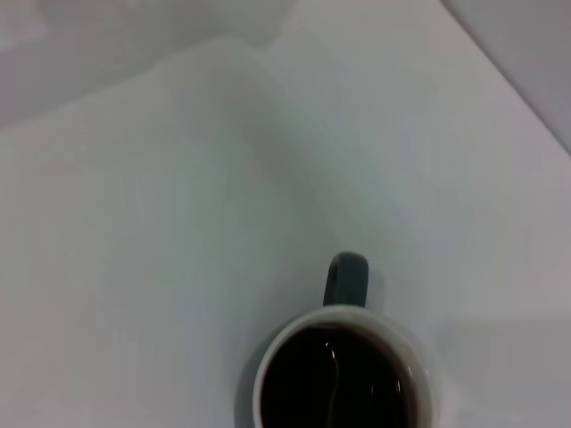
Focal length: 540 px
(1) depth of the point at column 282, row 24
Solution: 40.5 cm.
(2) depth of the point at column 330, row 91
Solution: 38.7 cm.
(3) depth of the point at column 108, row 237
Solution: 32.9 cm.
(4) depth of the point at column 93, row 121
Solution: 35.7 cm.
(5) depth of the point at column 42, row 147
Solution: 34.6 cm.
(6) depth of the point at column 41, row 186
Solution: 33.6 cm.
